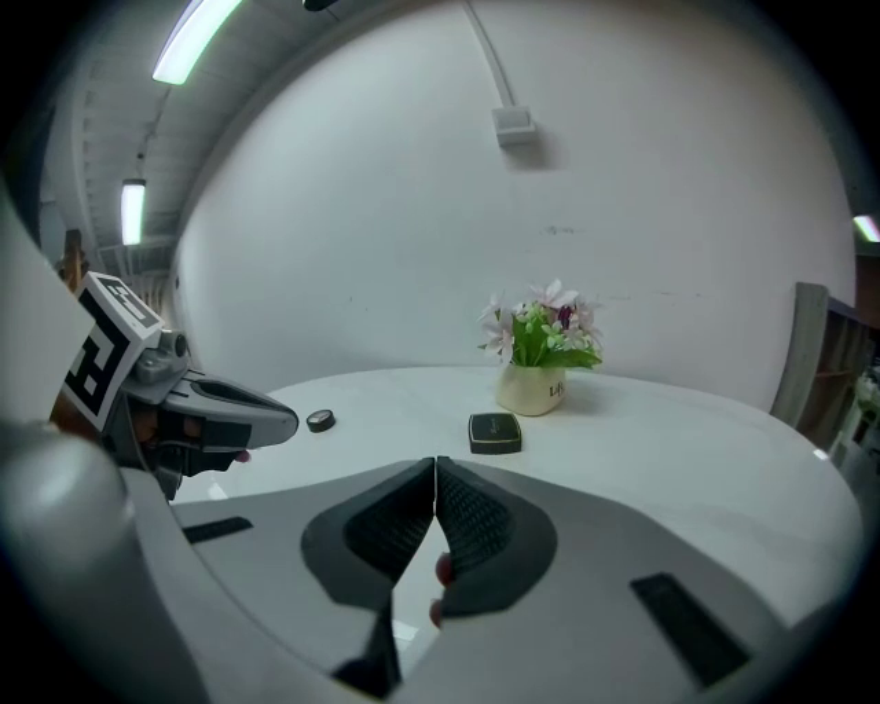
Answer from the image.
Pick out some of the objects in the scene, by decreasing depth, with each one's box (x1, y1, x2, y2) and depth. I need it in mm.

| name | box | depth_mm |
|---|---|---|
| white flower pot | [496, 364, 565, 417] | 288 |
| black square box | [469, 412, 521, 455] | 238 |
| pink flower bouquet | [478, 279, 602, 368] | 213 |

